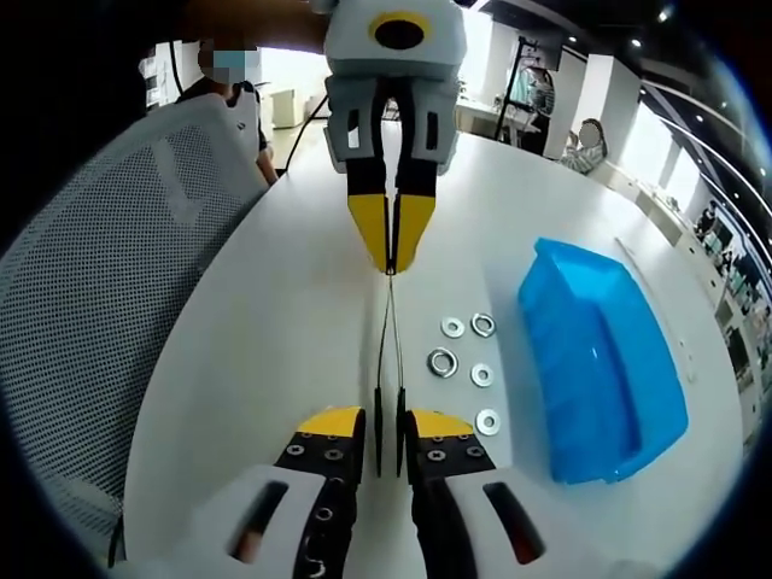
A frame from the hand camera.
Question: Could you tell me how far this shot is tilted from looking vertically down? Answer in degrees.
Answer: 42

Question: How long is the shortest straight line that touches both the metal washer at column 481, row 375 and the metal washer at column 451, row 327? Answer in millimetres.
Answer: 24

